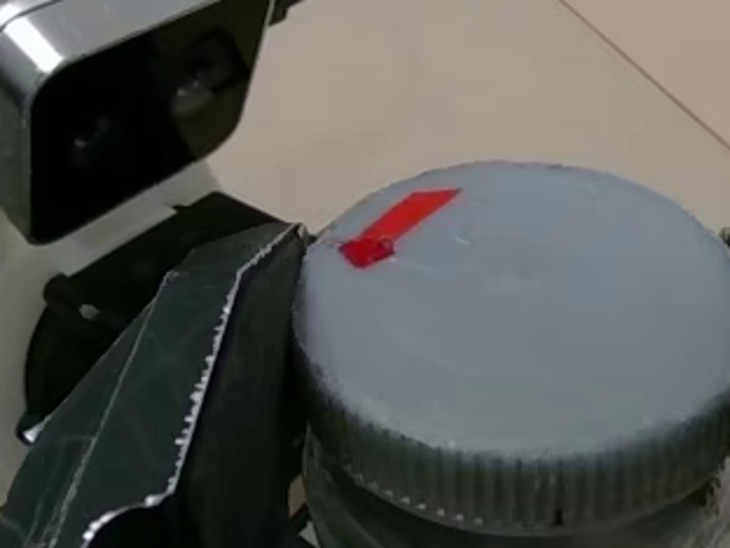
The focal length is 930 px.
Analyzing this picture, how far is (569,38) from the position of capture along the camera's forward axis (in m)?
0.477

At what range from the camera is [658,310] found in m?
0.088

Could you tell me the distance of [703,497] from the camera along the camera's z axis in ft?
0.282

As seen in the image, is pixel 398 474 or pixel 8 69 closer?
pixel 398 474

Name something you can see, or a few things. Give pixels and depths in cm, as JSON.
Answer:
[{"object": "grey ribbed lid", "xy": [529, 333], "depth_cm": 8.7}]

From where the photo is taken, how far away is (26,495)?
6.6 centimetres

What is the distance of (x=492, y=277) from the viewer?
0.093 metres

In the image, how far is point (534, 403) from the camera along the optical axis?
81 mm

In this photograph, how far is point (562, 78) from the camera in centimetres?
44.3

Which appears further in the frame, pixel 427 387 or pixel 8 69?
pixel 8 69

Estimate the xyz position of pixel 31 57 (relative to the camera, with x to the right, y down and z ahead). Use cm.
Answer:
(-4.1, -2.7, 11.6)

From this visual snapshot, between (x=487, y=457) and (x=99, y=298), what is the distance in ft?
0.317

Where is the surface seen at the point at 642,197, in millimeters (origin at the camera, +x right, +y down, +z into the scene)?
(31, -9, 102)

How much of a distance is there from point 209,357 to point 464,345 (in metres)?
0.025

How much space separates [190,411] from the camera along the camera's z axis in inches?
2.66

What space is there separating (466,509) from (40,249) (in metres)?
0.099
